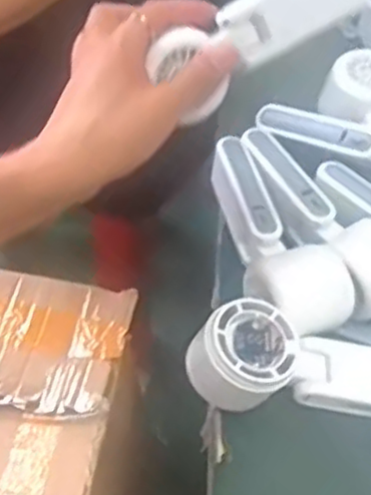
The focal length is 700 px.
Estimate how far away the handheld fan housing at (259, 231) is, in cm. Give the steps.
Edges: (213, 159), (348, 319)
True size: about 14.8 cm
Size in pixels = sqrt((348 - 213)^2 + (319 - 159)^2) = 209 px
Depth = focal length * true size / size in pixels = 700 * 14.8 / 209 = 49.6 cm
